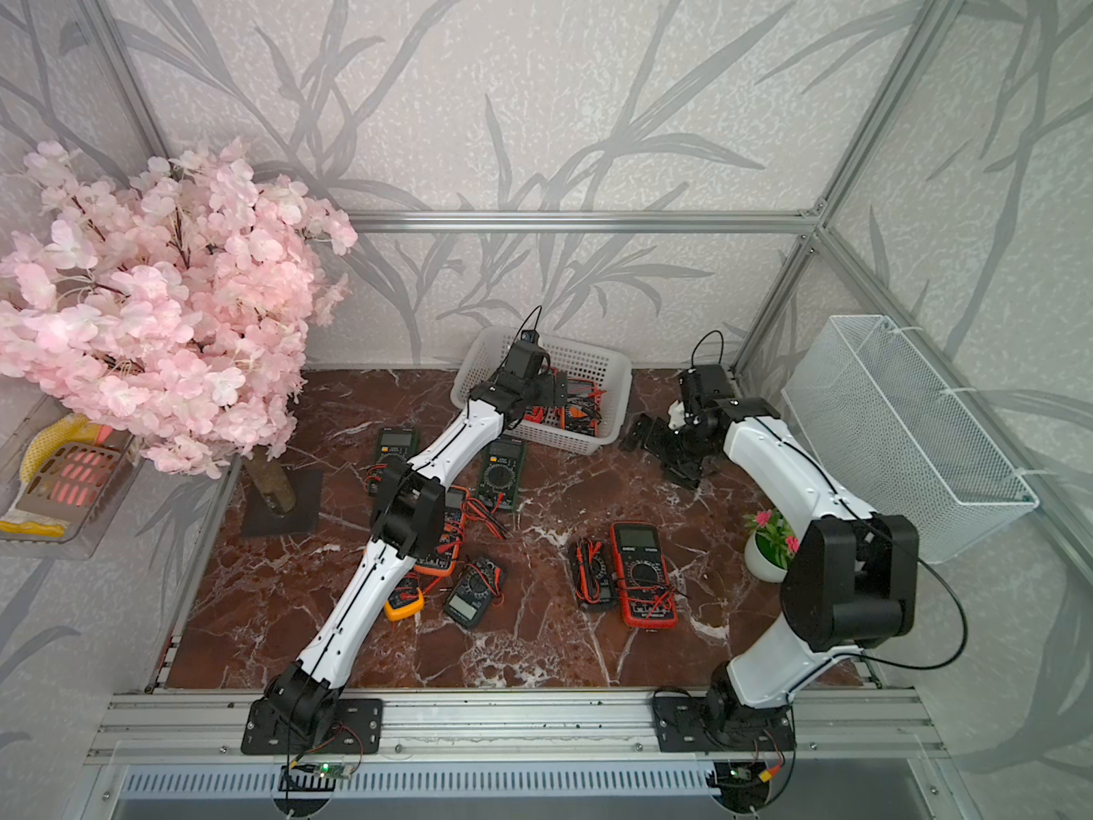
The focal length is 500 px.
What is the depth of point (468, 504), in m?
0.93
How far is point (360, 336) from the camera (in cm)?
120.7
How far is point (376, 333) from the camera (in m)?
1.20
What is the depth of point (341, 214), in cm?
68.4
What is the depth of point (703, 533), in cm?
95.8
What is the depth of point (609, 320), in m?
1.18
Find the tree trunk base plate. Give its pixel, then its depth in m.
(305, 514), 0.977 m
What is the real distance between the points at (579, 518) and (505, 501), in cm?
15.0
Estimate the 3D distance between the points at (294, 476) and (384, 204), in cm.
57.4
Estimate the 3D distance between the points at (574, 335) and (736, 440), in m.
0.63
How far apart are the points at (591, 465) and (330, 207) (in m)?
0.70
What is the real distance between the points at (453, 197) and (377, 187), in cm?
14.2
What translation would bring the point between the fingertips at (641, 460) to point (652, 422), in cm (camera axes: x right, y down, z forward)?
-0.7, -7.1, -7.8
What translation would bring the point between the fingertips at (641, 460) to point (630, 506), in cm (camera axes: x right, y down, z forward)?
0.7, 9.9, 8.8
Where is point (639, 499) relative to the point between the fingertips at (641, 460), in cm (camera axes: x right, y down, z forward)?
2.9, 8.8, 9.9
